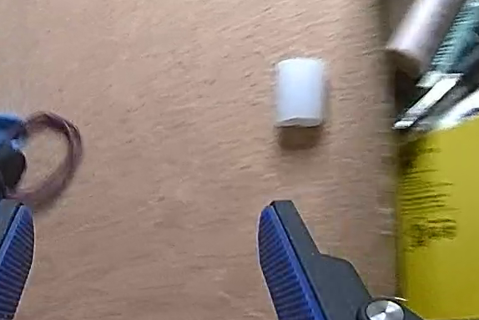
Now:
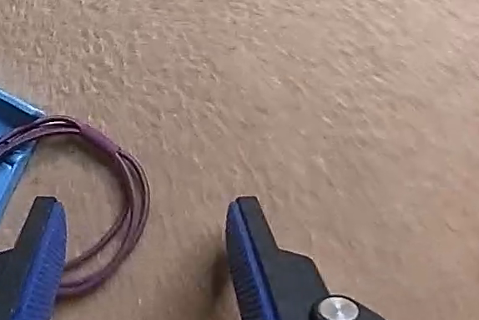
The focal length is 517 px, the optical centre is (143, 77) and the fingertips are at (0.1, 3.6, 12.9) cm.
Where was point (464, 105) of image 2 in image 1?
[238, 73]
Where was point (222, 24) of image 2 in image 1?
[104, 74]
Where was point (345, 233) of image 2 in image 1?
[179, 160]
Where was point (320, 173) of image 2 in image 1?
[160, 133]
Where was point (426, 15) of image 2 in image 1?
[210, 34]
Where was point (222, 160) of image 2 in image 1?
[110, 141]
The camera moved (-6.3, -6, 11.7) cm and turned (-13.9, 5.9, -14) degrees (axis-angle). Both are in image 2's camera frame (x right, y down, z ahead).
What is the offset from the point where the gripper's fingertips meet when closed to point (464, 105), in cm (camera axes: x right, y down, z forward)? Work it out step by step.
Same point in image 1: (238, 73)
Lens distortion: too large to triangulate
Depth by eye ~ 12.4 cm
Right of the camera ~ 9.0 cm
Down from the camera ~ 0.8 cm
Offset = (right, down, depth) - fingertips = (9.0, 0.8, 12.4) - (0.1, 3.6, 12.9) = (8.9, -2.8, -0.5) cm
Between the fingers? no
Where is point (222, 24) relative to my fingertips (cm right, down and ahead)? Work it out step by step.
Same point in image 1: (104, 74)
Lens distortion: small
With the camera's turn undone = (104, 74) rotated by (13.9, -5.9, 14) degrees = (66, -71)
Parallax in x = 66 - 222 = -156 px
Pixels from centre = 66 - 143 = -77 px
Depth = (focal length * move right - pixels from centre * move ahead) / parallax = (517 * (-6.3) - (-77) * 11.7) / (-156) = (-3257.1 - (-900.9)) / (-156) = -2356.2 / (-156) = 15.1 cm
Right of the camera = (x - centre x) * depth / focal length = (222 - 143) * 15.1 / 517 = 2.3 cm
Down from the camera = (y - centre y) * depth / focal length = (24 - 77) * 15.1 / 517 = -1.5 cm
Offset = (right, down, depth) - fingertips = (2.3, -1.5, 15.1) - (0.1, 3.6, 12.9) = (2.2, -5.1, 2.2) cm
Between the fingers? no
